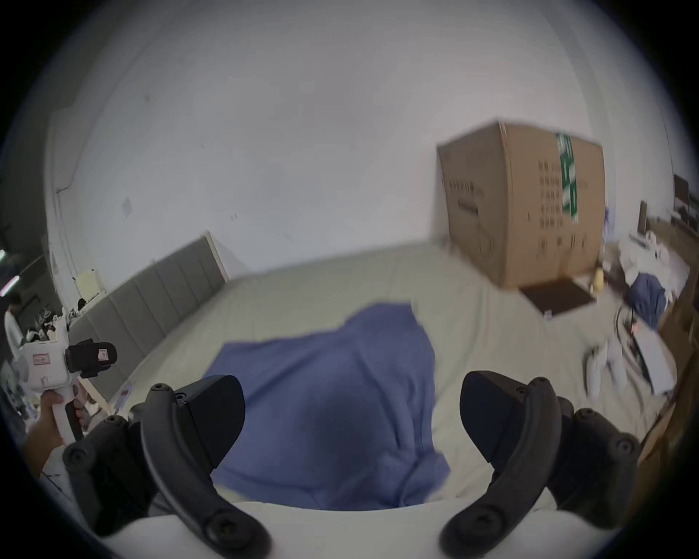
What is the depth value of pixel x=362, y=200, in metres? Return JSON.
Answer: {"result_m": 1.050}
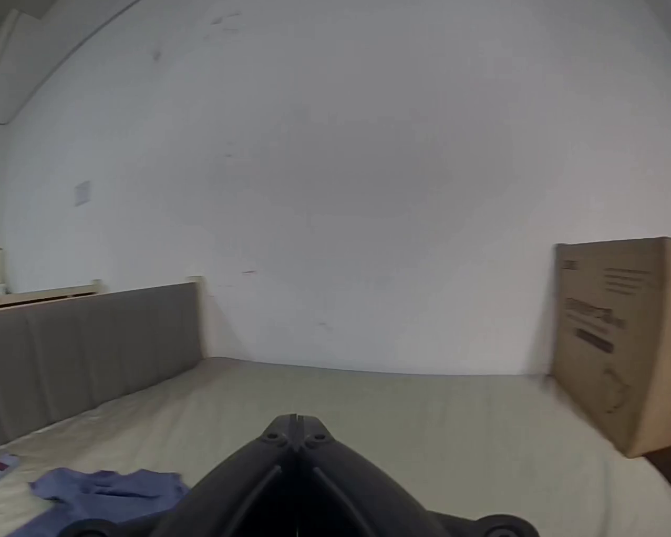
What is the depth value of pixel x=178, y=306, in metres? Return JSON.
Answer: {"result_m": 1.112}
